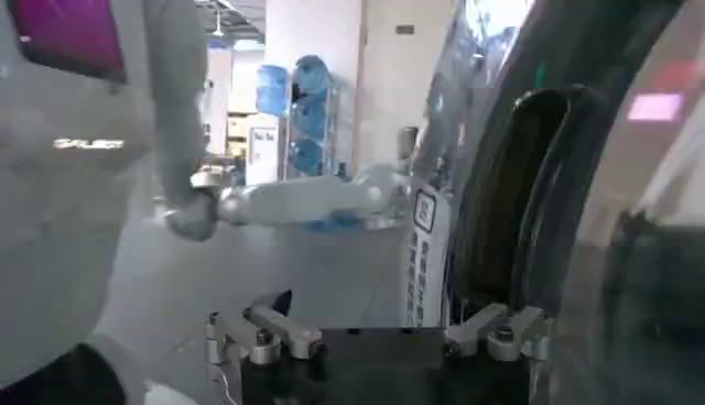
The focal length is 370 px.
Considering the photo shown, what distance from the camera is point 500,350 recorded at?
0.418 ft
